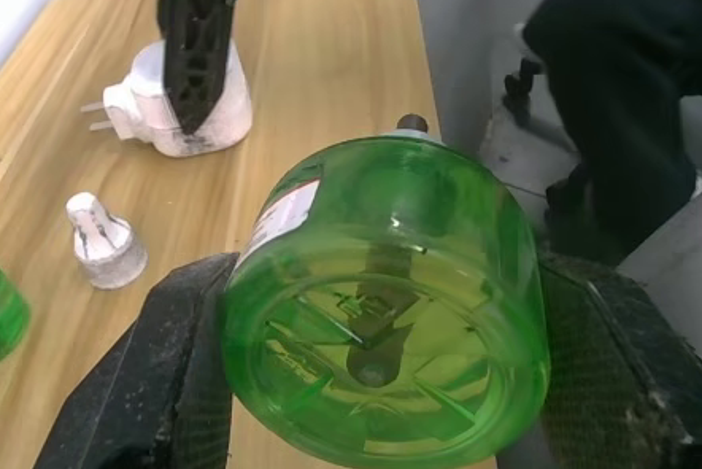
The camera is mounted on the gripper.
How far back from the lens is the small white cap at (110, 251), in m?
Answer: Around 0.265 m
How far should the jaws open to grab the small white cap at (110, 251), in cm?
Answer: Around 2.5 cm
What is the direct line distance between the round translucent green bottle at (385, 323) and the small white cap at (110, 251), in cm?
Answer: Around 20.9 cm
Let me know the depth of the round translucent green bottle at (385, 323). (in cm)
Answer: Around 7.9 cm
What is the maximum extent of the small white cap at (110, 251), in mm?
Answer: Around 44 mm
